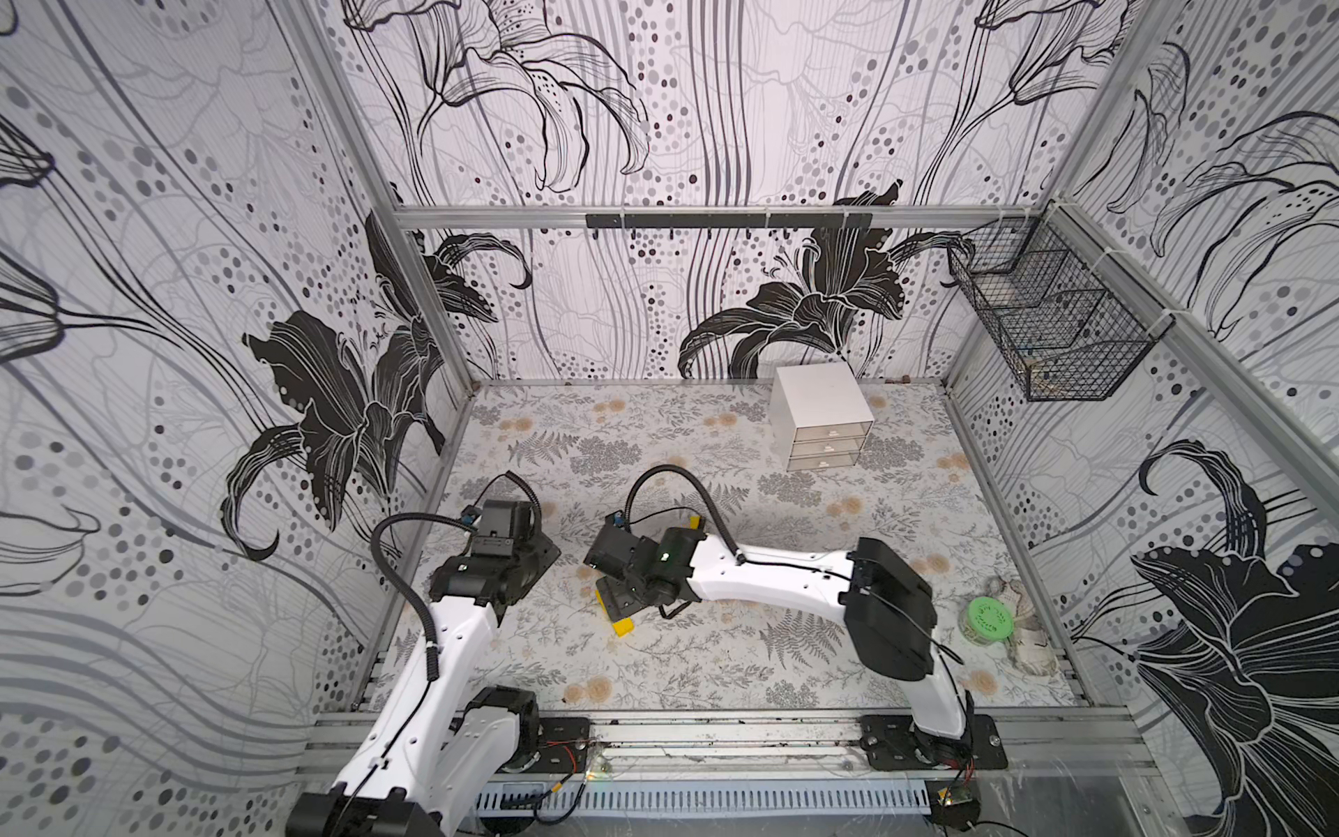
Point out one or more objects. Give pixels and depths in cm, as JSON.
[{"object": "white slotted cable duct", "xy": [580, 801], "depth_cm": 71.2}, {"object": "small electronics board", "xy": [955, 805], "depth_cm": 72.3}, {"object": "white mini drawer cabinet", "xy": [821, 418], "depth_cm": 97.8}, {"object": "black wire basket", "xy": [1065, 310], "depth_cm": 90.4}, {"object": "green round lid container", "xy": [984, 620], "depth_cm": 82.1}, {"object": "crumpled beige cloth", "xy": [1031, 646], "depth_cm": 80.8}]
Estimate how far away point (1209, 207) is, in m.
0.66
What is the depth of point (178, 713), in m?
0.57
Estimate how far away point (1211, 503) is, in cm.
65.7
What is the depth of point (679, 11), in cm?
72.1
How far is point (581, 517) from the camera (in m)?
1.01
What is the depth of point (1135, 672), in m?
0.77
